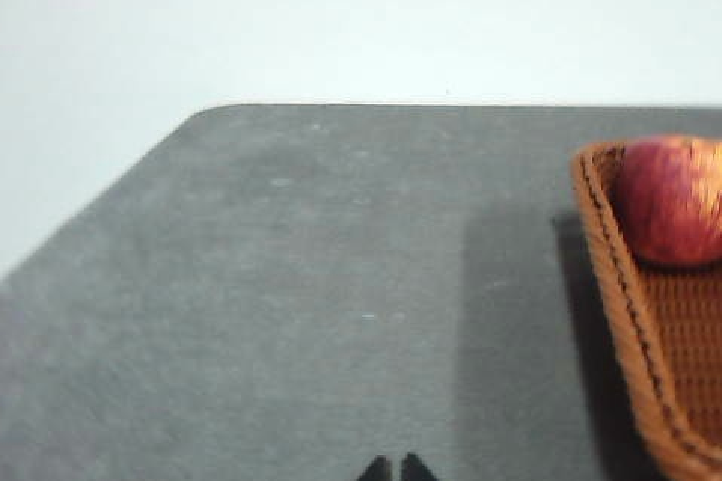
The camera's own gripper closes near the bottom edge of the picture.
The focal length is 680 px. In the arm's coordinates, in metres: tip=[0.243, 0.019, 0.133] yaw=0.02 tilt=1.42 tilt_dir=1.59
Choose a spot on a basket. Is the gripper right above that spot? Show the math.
Basket: pixel (686, 448)
Where the gripper would land: below the image
Error right in the image ≈ 0.086 m
Error up in the image ≈ 0.067 m
Image right, in the arm's axes = (cos(yaw), sin(yaw)) = (cos(0.02), sin(0.02)) = (1.000, 0.020)
Image up, in the arm's axes = (-sin(yaw), cos(yaw)) = (-0.020, 1.000)
Move = error right × image right + error up × image up = 0.086 × (1.000, 0.020) + 0.067 × (-0.020, 1.000) = (0.085, 0.069) m
Target = tip + move = (0.243, 0.019) + (0.085, 0.069) = (0.328, 0.088) m
Distance to move = √(0.085² + 0.069²) = 0.109 m
Lined up (within 0.02 m)? 0.109 ≥ 0.02, so no
